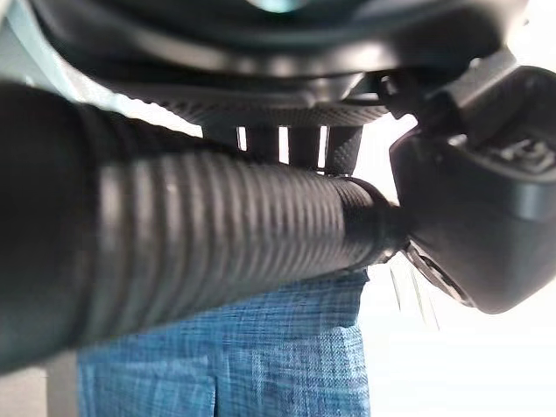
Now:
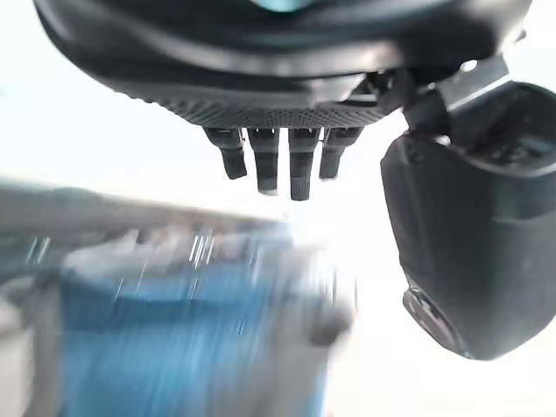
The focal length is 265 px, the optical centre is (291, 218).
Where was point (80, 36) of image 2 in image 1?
on the gripper
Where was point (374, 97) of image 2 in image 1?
on the gripper
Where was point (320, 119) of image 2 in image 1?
on the gripper
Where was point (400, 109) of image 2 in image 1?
on the gripper
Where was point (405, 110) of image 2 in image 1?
on the gripper
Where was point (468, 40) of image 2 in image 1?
on the gripper
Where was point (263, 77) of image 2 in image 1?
on the gripper
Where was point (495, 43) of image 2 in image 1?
on the gripper
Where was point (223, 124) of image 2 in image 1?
on the gripper
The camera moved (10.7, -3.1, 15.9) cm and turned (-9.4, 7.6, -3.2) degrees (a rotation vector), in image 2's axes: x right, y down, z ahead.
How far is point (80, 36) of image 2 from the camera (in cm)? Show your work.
In image 1: it moves with the camera, so can't triangulate
Depth by eye ≈ 4.3 cm
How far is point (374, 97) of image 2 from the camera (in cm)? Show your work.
In image 1: it moves with the camera, so can't triangulate
Depth by eye ≈ 6.3 cm
